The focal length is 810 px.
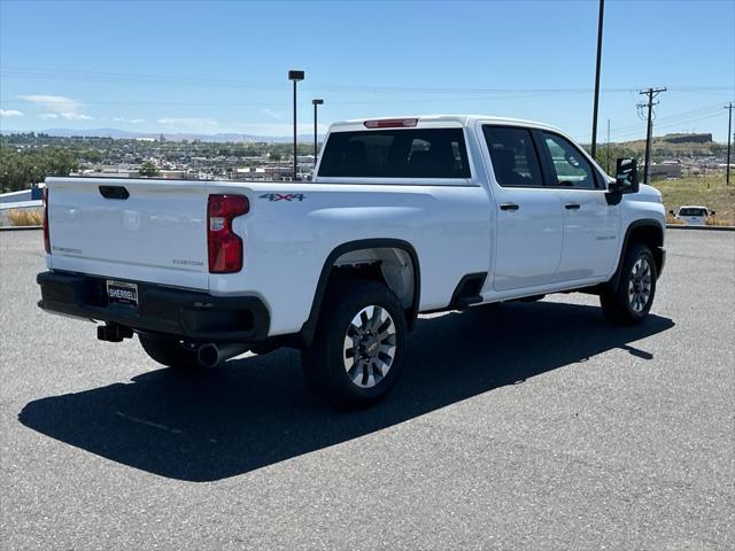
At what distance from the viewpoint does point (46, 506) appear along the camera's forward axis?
13.2ft

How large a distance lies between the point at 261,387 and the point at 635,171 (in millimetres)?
4303

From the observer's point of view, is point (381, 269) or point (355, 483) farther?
point (381, 269)

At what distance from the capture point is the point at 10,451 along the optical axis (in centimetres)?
477

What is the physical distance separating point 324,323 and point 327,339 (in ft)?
0.38

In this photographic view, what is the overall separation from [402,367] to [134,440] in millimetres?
2172

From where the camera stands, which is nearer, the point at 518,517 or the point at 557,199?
the point at 518,517

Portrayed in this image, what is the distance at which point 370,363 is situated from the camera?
5699 mm

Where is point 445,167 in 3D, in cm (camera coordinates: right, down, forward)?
(65, -92, 685)

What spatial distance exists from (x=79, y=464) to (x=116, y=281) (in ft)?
4.16

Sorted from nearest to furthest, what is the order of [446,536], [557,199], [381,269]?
[446,536], [381,269], [557,199]

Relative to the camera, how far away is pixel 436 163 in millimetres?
6898

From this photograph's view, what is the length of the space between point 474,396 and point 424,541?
2424 mm

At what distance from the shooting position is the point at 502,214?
21.7 ft

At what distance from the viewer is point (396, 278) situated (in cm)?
617

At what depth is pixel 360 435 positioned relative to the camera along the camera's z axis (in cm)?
516

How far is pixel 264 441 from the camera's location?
503 centimetres

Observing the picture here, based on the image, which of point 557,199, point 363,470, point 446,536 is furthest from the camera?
point 557,199

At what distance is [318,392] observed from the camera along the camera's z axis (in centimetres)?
552

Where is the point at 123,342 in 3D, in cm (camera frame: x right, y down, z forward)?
(-231, 64, 769)

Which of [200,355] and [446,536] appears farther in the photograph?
[200,355]

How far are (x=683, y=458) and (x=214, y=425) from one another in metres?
2.92

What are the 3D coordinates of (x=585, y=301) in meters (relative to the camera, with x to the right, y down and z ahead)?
(2.80, 0.33, 10.46)
